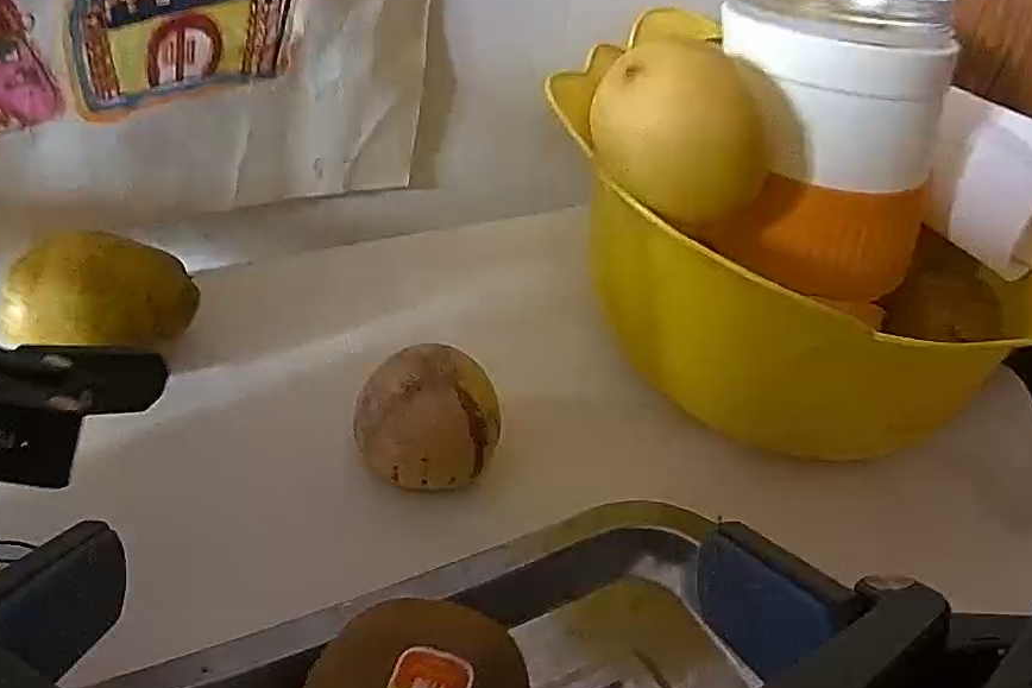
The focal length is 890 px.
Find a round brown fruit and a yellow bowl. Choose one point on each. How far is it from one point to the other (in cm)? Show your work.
Round brown fruit: pixel (430, 406), depth ≈ 27.4 cm
Yellow bowl: pixel (773, 368), depth ≈ 26.2 cm
Gap in the image plane ≈ 10.8 cm
Depth gap = 27.4 − 26.2 = 1.2 cm
Distance = √(gap in the image plane² + depth gap²) = √(10.8² + 1.2²) = 10.9 cm
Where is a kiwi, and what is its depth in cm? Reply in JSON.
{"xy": [423, 685], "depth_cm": 18.9}
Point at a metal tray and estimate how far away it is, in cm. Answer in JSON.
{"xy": [595, 594], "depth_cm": 26.5}
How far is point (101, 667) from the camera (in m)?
0.234
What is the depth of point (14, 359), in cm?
19.2
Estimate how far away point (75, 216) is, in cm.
32.4
